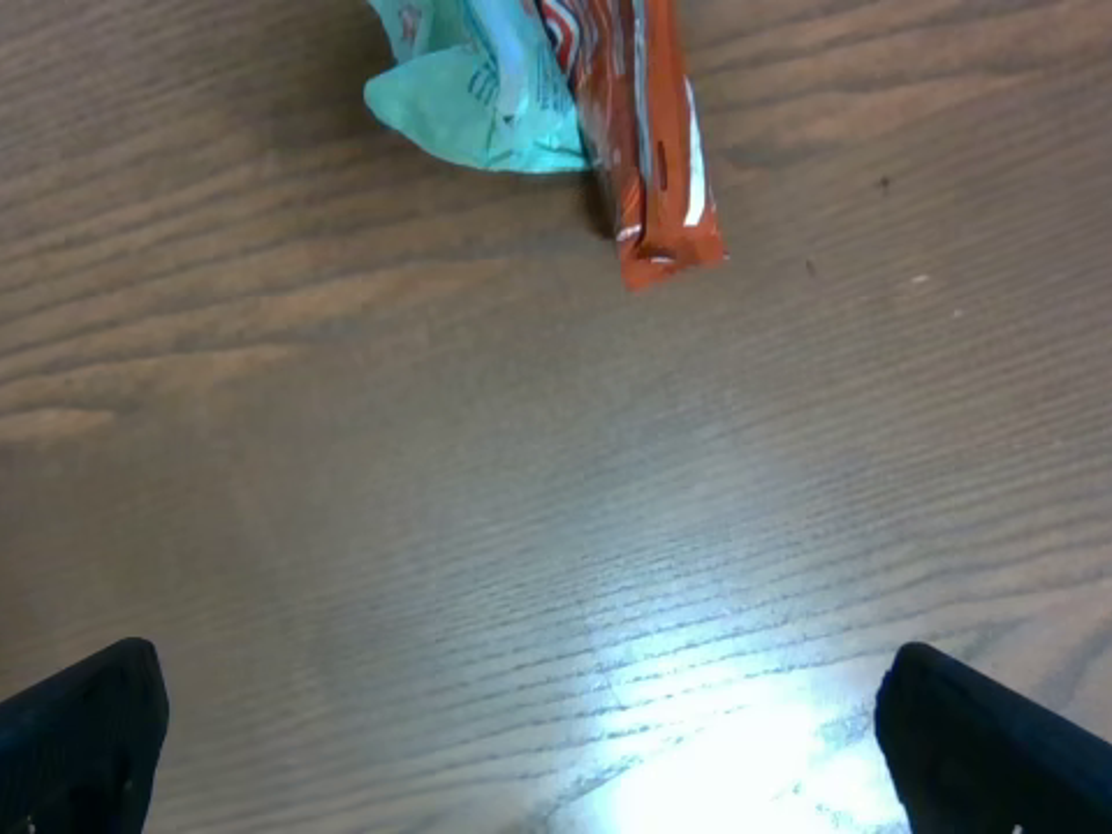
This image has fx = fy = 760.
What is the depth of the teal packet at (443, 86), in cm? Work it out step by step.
Real size ≈ 6.4 cm
Edges: (367, 86), (566, 86)
Apparent size = 566 - 367 = 199 px
Depth = focal length × real size / apparent size = 760 × 6.4 / 199 = 24.4 cm
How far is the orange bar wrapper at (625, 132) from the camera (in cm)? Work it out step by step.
Real size ≈ 3.4 cm
Edges: (587, 145), (693, 112)
Apparent size = √((693 - 587)² + (145 - 112)²) = 111 px
Depth = focal length × real size / apparent size = 760 × 3.4 / 111 = 23.3 cm
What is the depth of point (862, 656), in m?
0.270
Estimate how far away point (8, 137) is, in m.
0.273
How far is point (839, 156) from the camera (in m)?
0.259
